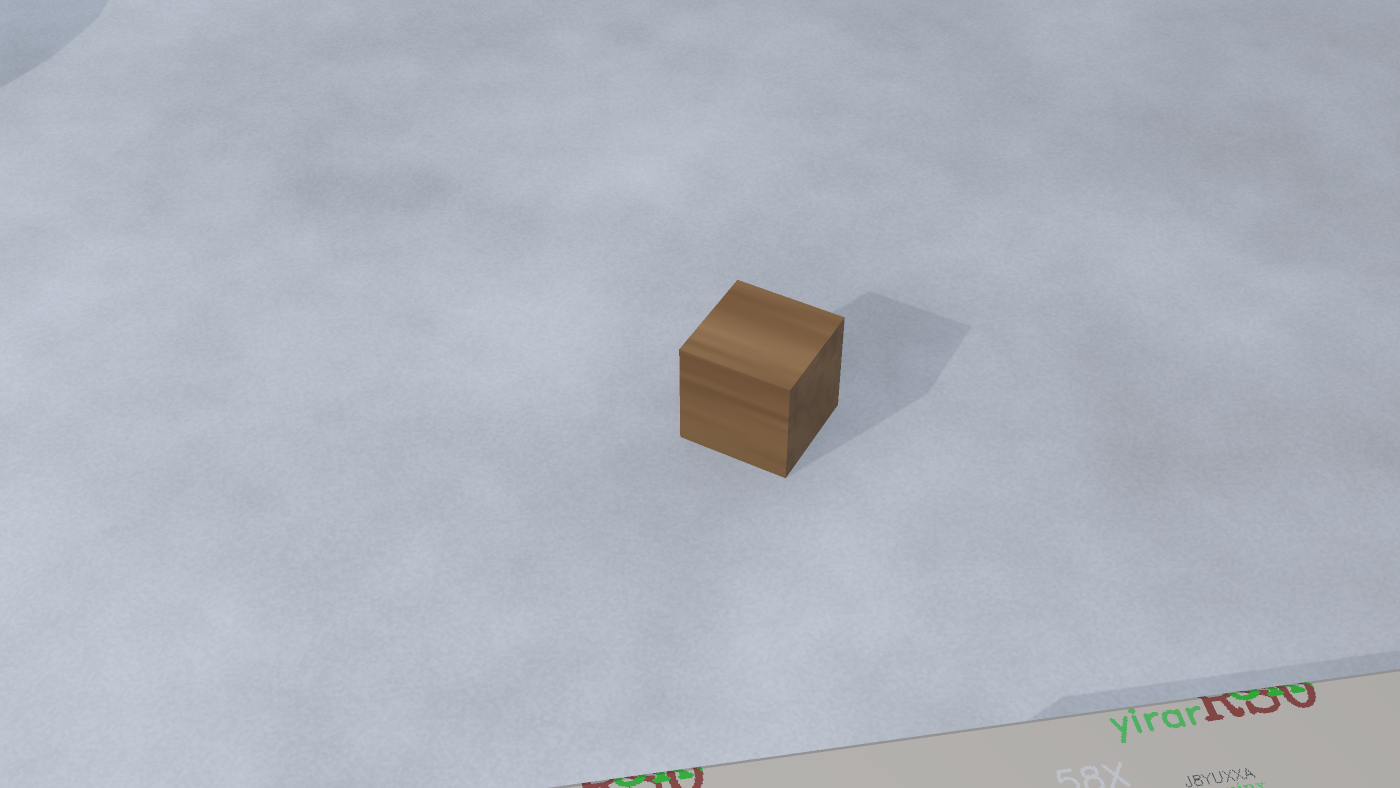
What is the distance between point (1175, 719) and the block @ (760, 377), measured point to point (cm)?
14.2
I'd like the distance from the camera to the block @ (760, 377). In cm, please.
29.4
What's the distance from my viewpoint to point (473, 223) (cm)?
36.1
